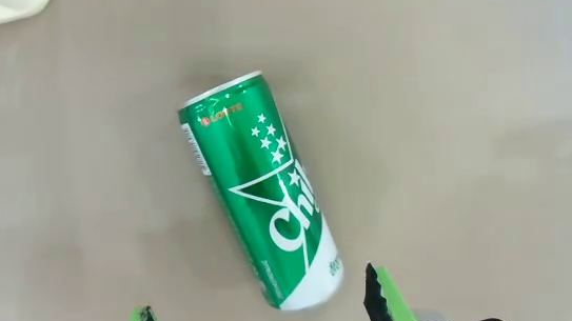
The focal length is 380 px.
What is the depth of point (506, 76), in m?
0.232
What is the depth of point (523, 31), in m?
0.224
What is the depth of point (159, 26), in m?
0.214
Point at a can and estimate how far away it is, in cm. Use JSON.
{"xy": [261, 192], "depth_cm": 18.8}
